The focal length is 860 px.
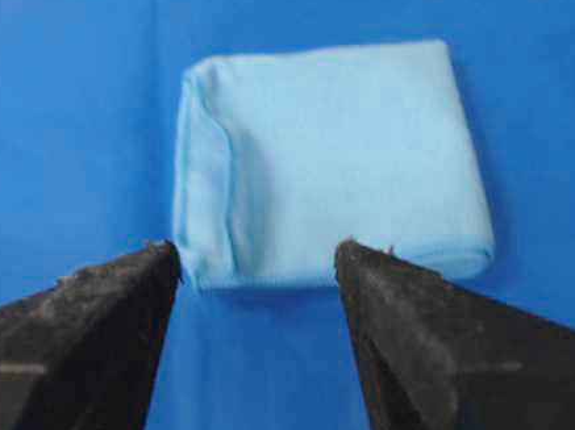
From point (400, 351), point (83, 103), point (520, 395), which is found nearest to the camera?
point (520, 395)

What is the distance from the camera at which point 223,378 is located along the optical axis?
1.227ft

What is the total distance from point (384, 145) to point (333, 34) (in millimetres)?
107

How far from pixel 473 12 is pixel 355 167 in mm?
147

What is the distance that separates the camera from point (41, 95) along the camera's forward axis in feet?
1.609

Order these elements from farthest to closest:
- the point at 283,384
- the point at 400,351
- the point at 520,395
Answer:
1. the point at 283,384
2. the point at 400,351
3. the point at 520,395

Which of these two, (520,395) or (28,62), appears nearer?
(520,395)

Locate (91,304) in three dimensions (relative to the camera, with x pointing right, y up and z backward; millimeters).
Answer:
(-26, -12, -111)

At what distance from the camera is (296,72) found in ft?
1.507

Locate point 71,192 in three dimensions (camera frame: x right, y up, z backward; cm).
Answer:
(-11.2, 1.2, -44.4)

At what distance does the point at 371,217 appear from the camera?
40.2 centimetres

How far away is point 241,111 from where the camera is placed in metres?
0.448

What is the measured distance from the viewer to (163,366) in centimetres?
38.0

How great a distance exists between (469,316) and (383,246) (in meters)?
0.288

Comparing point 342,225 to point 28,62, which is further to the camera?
point 28,62

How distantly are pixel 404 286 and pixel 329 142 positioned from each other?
12.30 inches

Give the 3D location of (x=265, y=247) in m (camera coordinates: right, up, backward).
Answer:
(-0.011, -0.015, -0.402)

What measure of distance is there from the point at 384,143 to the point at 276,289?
9.1cm

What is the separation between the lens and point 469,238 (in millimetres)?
386

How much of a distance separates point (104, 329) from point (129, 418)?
23 millimetres

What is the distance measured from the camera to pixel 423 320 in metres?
0.104

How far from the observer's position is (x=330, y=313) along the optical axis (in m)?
0.390

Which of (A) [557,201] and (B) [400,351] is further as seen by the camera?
(A) [557,201]
